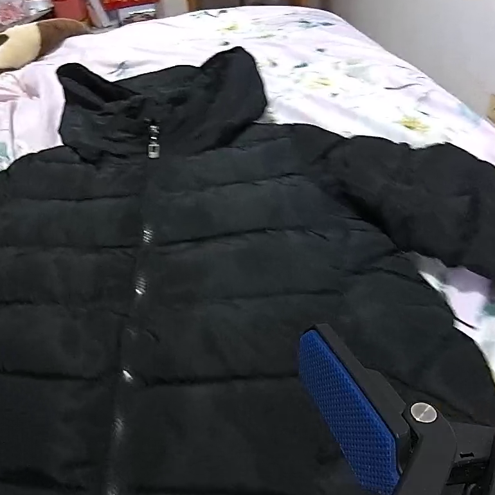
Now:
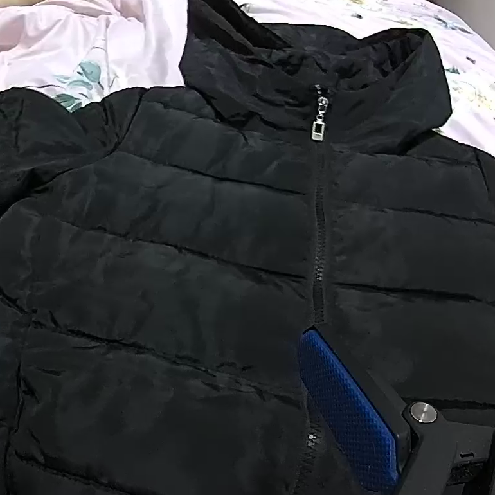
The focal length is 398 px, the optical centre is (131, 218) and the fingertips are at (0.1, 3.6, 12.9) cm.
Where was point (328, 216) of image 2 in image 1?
[156, 204]
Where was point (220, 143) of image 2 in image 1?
[81, 176]
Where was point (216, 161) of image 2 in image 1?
[79, 188]
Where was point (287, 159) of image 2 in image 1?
[127, 175]
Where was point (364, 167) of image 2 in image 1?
[190, 164]
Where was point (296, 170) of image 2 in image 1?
[134, 180]
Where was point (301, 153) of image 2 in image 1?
[138, 169]
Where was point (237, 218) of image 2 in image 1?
[92, 220]
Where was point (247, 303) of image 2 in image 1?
[101, 266]
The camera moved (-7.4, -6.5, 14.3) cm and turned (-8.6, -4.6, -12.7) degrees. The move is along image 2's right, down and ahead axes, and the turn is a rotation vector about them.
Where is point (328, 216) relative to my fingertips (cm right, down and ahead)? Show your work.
Match in image 1: (156, 204)
Lens distortion: too large to triangulate
Estimated depth: about 26.1 cm
Right of the camera: about 14.2 cm
Down from the camera: about -0.2 cm
From the fingertips = (right, down, depth) - fingertips = (14.2, -0.2, 26.1) - (0.1, 3.6, 12.9) = (14.1, -3.8, 13.2) cm
If I closed now, would that point be between the fingertips? no
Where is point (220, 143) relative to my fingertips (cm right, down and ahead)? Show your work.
Match in image 1: (81, 176)
Lens distortion: small
Without the rotation = (81, 176) rotated by (8.6, 4.6, 12.7) degrees = (129, 108)
Parallax in x = 129 - 220 = -91 px
Pixels from centre = 129 - 131 = -2 px
Depth = (focal length * move right - pixels from centre * move ahead) / parallax = (398 * (-7.4) - (-2) * 14.3) / (-91) = (-2945.2 - (-28.6)) / (-91) = -2916.6 / (-91) = 32.1 cm
Right of the camera: about 7.4 cm
Down from the camera: about -6.3 cm
From the fingertips = (right, down, depth) - fingertips = (7.4, -6.3, 32.1) - (0.1, 3.6, 12.9) = (7.3, -9.9, 19.2) cm
If I closed now, would that point be between the fingertips? no
